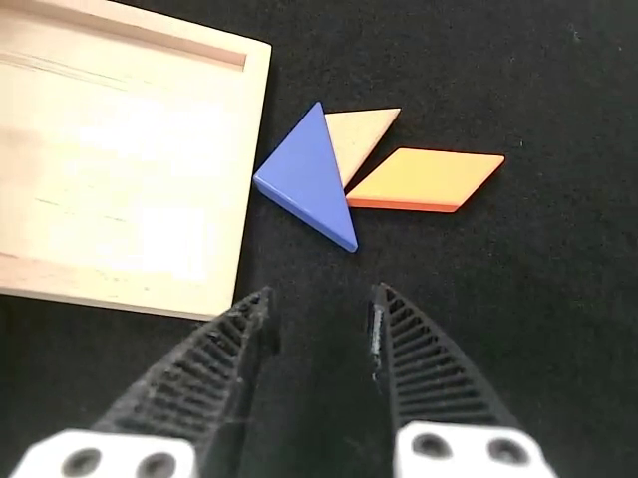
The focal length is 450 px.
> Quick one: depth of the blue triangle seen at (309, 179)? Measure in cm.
17.6cm
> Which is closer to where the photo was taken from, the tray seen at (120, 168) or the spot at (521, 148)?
the tray seen at (120, 168)
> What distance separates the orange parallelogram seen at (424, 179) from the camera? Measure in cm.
18.4cm
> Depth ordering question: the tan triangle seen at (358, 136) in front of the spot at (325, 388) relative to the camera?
no
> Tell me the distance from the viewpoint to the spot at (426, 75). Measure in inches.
8.2in
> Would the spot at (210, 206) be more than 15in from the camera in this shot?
no
